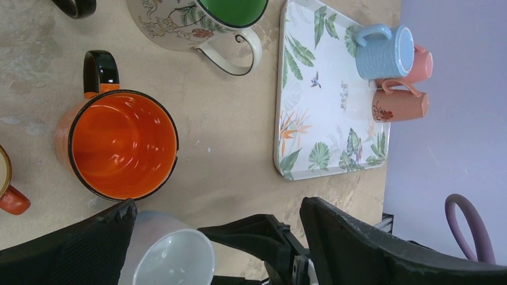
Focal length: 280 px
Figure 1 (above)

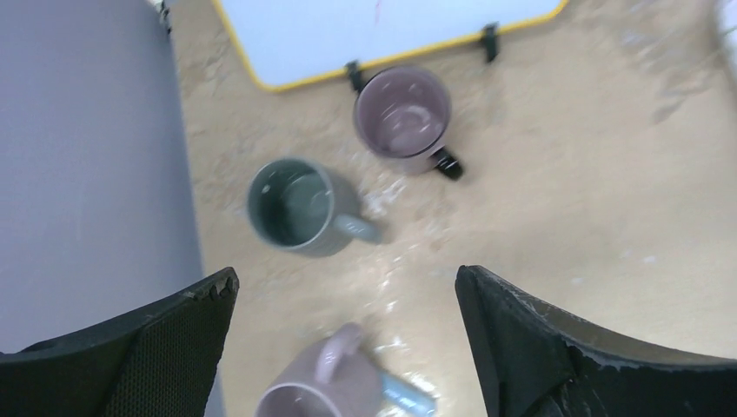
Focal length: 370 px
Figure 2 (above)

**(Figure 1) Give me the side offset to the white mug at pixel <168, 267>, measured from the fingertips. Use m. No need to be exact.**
left: 0.06

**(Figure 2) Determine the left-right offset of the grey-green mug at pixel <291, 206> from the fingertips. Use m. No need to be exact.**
left: 0.09

